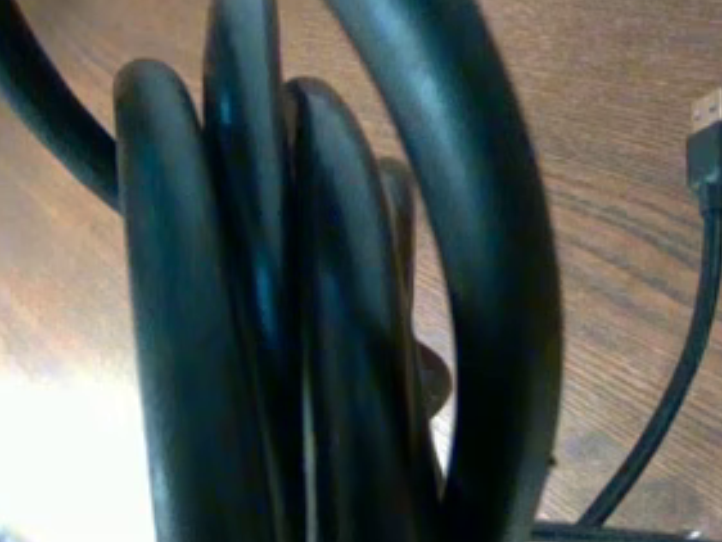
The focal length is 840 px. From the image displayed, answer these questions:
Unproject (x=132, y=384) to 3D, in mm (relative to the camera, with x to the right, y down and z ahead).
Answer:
(-131, 65, 472)

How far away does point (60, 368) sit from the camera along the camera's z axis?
545 millimetres

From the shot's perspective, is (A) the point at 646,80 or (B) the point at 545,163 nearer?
(A) the point at 646,80

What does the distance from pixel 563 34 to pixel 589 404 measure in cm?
14.2

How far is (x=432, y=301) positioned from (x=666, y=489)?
0.443ft

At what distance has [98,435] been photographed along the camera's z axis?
48.6 cm

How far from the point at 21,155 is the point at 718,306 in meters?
0.603

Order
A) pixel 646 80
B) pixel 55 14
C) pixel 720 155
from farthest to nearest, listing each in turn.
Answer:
pixel 55 14
pixel 646 80
pixel 720 155

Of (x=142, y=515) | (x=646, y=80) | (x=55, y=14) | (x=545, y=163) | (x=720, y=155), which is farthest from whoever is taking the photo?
(x=55, y=14)

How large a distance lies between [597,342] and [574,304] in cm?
1.7

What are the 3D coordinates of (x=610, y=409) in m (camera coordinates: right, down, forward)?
(0.079, 0.044, 0.265)

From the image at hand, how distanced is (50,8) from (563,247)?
1.988 ft

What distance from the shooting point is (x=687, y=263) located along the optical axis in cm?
26.1

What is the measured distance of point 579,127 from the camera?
305 mm

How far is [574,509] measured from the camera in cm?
26.4

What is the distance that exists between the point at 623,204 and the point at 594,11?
7.9 centimetres

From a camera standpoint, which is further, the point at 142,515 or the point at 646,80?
the point at 142,515

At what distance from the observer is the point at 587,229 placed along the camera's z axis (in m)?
0.290

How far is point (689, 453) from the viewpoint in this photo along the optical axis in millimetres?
244

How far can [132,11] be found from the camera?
0.613 meters

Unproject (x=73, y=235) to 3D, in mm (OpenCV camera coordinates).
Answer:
(-202, -25, 582)

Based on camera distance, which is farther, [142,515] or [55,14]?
[55,14]

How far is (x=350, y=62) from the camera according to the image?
1.339 feet
